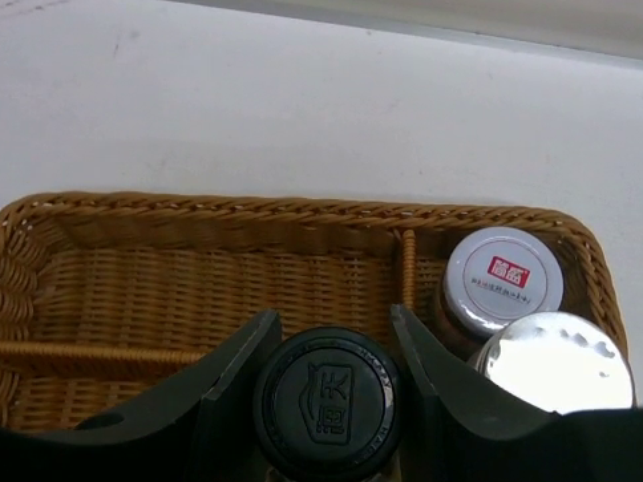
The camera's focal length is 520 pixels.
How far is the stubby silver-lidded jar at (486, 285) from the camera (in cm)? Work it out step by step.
Real size: about 7.5 cm
Edge pixels: (433, 315), (550, 251)
Apparent size = sqrt((550 - 433)^2 + (315 - 251)^2) = 133 px
Depth = focal length * real size / apparent size = 520 * 7.5 / 133 = 29.3 cm
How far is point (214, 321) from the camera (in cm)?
36.3
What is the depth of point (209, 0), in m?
0.497
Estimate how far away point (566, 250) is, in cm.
33.8
